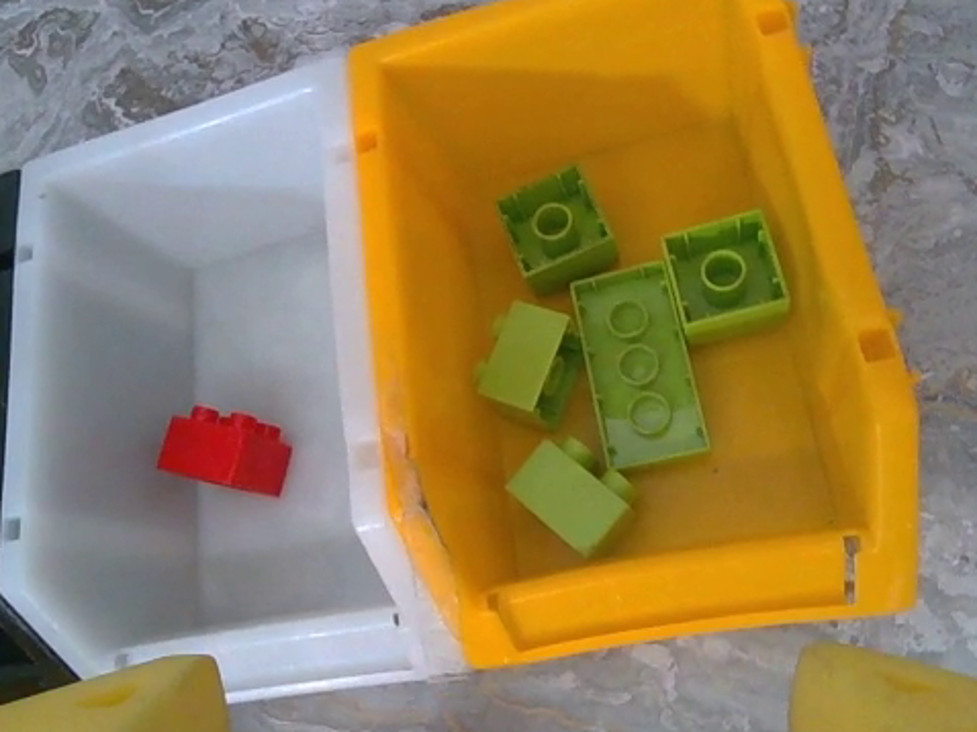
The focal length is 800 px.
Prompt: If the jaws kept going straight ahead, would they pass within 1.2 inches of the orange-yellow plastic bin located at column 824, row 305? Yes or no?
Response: No

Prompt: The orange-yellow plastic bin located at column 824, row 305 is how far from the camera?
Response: Measured from the camera, the orange-yellow plastic bin located at column 824, row 305 is 7.5 inches away.

